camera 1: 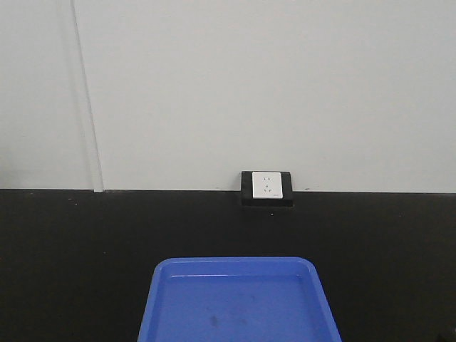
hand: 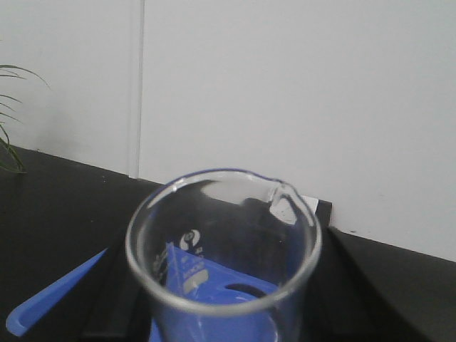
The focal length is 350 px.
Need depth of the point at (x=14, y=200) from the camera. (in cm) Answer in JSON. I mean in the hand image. {"result_cm": 84.6}
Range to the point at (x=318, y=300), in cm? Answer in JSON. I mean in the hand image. {"result_cm": 8.3}
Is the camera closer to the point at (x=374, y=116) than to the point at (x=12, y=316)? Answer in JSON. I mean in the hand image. {"result": false}
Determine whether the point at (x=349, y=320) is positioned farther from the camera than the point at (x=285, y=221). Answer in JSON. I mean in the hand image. {"result": false}
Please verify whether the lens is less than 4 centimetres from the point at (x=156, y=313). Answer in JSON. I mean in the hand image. {"result": false}
